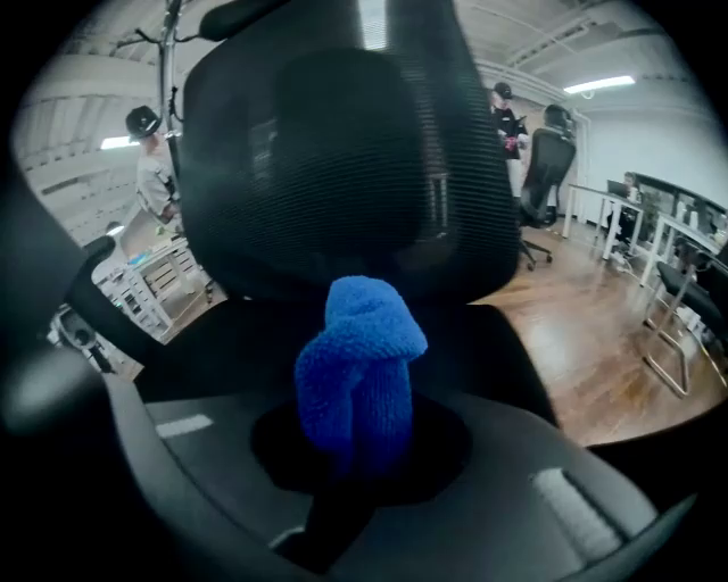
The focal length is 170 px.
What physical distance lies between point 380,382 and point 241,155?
8.59 inches

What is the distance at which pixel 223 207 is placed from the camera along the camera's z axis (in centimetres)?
15.6

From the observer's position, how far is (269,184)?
13.5cm

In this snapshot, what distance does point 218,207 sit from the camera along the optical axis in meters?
0.156

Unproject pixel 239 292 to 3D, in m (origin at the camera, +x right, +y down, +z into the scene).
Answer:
(-0.201, 0.007, 0.238)

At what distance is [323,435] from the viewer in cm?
5.6

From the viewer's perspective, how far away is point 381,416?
0.060 m

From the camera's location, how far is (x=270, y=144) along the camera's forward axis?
0.114 meters

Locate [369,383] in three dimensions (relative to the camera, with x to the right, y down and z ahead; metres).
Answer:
(0.001, 0.037, 0.062)

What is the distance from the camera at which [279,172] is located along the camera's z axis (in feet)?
0.417

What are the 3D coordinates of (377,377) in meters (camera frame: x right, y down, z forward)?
(0.004, 0.035, 0.062)

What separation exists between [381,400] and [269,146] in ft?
0.661

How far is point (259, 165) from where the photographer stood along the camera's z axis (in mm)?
125

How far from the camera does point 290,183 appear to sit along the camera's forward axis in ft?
0.435
